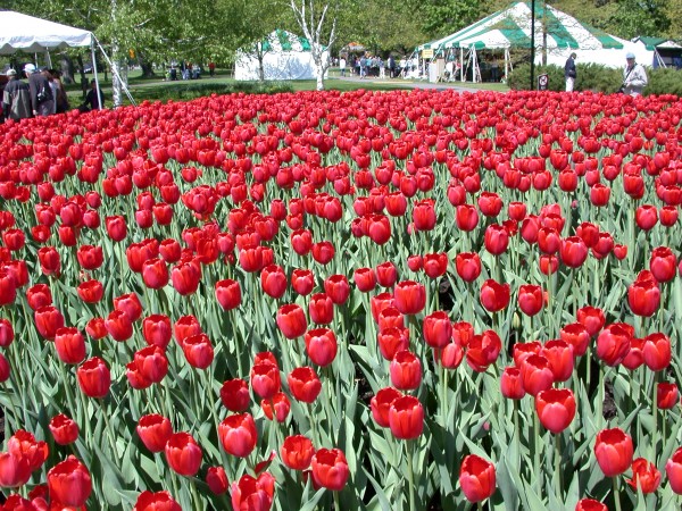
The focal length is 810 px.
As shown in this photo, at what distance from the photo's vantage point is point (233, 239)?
12.9ft

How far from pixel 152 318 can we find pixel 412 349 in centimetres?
97

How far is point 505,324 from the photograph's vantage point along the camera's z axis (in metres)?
3.22

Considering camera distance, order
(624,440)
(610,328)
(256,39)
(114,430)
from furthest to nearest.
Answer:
(256,39) > (114,430) > (610,328) > (624,440)

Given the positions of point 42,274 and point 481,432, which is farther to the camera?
point 42,274

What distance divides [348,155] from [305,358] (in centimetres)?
444

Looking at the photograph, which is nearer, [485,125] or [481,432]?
[481,432]

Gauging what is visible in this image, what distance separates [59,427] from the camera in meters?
2.20

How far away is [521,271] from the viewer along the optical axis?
412 centimetres

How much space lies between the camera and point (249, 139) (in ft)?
26.6

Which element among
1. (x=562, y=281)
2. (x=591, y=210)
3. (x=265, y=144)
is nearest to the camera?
(x=562, y=281)

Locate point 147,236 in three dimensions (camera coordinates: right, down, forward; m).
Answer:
(-1.12, -0.11, 4.70)

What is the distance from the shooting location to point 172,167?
24.6 ft

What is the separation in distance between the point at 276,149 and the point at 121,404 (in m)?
4.46

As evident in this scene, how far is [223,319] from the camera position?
3.45m

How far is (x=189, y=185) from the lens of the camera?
6.84 meters

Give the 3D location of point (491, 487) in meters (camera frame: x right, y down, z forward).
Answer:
(0.34, 0.52, 1.80)

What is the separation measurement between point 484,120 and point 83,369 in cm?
642

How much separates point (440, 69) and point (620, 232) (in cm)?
4423

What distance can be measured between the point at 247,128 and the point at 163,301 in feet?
15.1

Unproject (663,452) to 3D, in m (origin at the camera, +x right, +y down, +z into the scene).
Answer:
(0.91, 0.56, 2.29)

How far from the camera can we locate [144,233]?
4766 mm

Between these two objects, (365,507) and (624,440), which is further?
(365,507)
